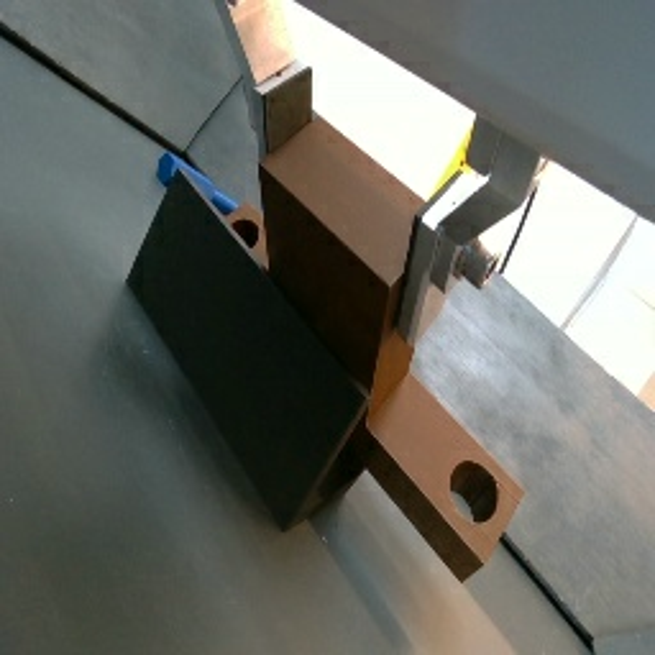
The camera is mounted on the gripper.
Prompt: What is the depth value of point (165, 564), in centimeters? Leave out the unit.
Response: 10.3

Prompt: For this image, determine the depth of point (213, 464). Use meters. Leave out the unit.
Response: 0.144

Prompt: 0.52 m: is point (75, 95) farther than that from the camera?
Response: No.

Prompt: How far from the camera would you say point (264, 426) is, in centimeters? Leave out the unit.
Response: 15.2

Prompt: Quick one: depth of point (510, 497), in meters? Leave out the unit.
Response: 0.163

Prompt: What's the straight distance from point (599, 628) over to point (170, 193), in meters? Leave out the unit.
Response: 0.360

